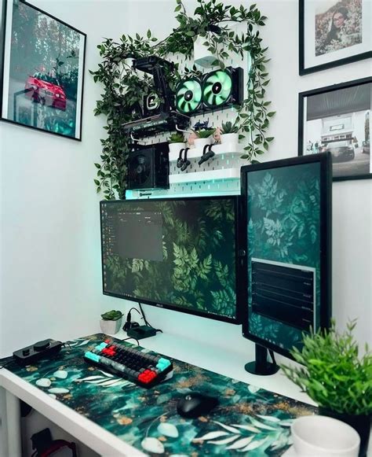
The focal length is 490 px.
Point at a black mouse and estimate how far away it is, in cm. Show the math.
Location: (195, 404)
Endpoints: (176, 408), (217, 400)
Size in the image = √((217 − 176)² + (408 − 400)²) = 42 px
Real size ≈ 10.1 cm
Depth = focal length × real size / size in the image = 490 × 10.1 / 42 = 117.8 cm
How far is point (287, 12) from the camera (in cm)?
150.9
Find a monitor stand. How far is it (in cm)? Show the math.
Location: (261, 363)
Endpoints: (255, 344), (268, 375)
Size in the image = √((268 − 255)² + (375 − 344)²) = 34 px
Real size ≈ 9.9 cm
Depth = focal length × real size / size in the image = 490 × 9.9 / 34 = 142.7 cm
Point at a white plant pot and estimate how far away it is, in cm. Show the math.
Location: (202, 53)
Endpoints: (197, 37), (208, 68)
Size in the image = √((208 − 197)² + (68 − 37)²) = 33 px
Real size ≈ 10.8 cm
Depth = focal length × real size / size in the image = 490 × 10.8 / 33 = 160.4 cm
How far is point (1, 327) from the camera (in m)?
1.60
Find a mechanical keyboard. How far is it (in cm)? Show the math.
Location: (130, 363)
Endpoints: (86, 351), (172, 374)
Size in the image = √((172 − 86)² + (374 − 351)²) = 89 px
Real size ≈ 25.4 cm
Depth = focal length × real size / size in the image = 490 × 25.4 / 89 = 139.8 cm
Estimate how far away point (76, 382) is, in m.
1.37
